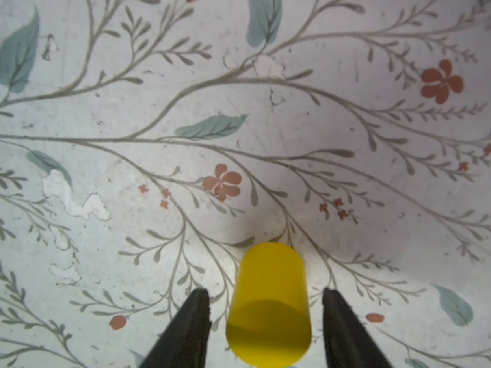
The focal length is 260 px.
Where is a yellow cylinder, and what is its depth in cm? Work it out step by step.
Position in the image: (267, 322)
Edges: (230, 310), (307, 302)
Apparent size = sqrt((307 - 230)^2 + (310 - 302)^2) = 77 px
Real size: about 2.7 cm
Distance from the camera = focal length * real size / apparent size = 260 * 2.7 / 77 = 9.1 cm
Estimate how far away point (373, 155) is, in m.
0.102
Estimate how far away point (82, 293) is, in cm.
12.9
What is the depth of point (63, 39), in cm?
9.6
